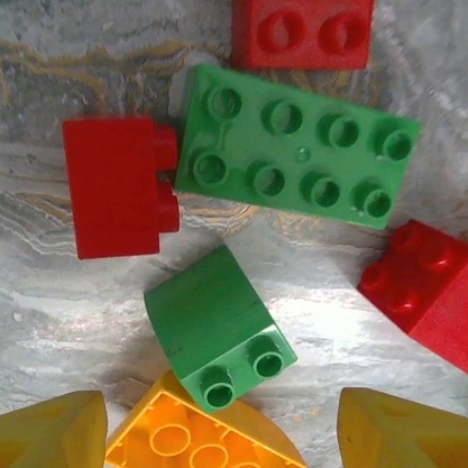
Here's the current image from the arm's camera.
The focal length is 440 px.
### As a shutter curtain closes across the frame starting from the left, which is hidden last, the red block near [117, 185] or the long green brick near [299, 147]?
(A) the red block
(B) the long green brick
B

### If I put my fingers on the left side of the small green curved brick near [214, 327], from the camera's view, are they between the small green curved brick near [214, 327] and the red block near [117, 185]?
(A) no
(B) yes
B

